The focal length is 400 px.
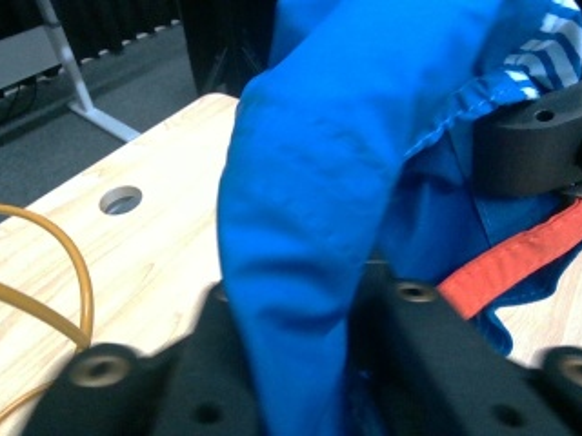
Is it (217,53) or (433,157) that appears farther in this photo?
(217,53)

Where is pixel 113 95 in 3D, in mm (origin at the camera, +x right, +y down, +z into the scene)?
(-851, -589, 1837)

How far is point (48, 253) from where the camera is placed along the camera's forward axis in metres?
0.393

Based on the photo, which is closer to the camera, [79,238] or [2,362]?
[2,362]

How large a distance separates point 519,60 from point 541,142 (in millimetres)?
18

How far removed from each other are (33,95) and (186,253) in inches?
77.09

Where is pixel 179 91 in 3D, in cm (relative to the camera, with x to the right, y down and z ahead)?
(-53.2, -59.9, 183.9)

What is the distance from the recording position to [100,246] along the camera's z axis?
1.314 ft

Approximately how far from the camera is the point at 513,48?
3.37 inches

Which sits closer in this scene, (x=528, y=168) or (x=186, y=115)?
(x=528, y=168)

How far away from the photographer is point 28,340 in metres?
0.326

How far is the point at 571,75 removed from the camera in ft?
0.277

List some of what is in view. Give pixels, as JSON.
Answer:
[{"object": "blue cloth", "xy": [317, 182]}]

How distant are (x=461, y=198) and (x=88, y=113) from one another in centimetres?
188.3

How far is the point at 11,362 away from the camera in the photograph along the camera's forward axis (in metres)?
0.312

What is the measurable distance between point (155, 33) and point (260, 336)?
8.862ft

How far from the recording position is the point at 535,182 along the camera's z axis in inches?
3.54

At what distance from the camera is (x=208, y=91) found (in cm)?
156.7
